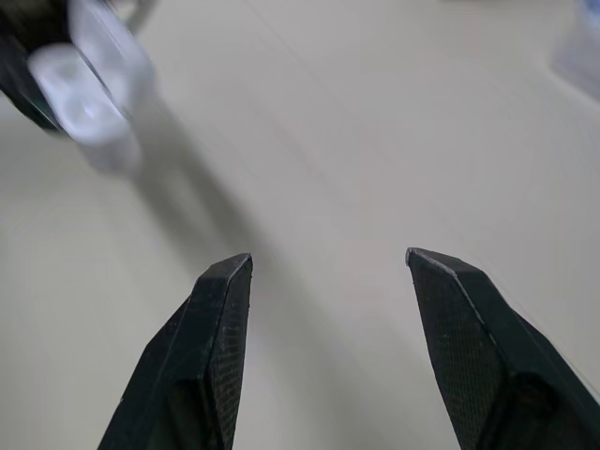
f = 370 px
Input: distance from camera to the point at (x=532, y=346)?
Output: 60 millimetres.
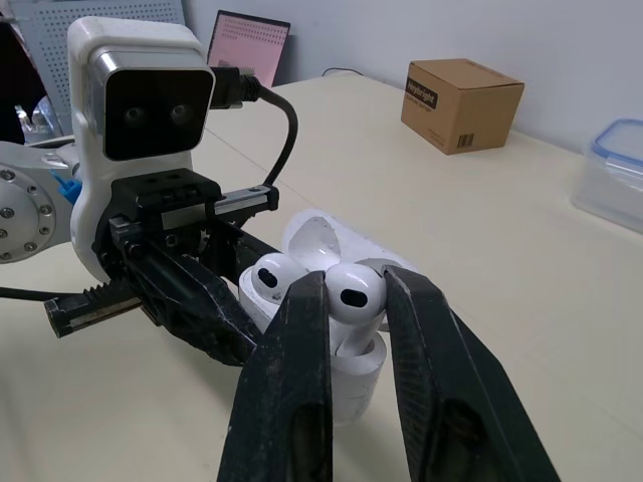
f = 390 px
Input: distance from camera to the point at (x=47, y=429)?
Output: 247 millimetres.
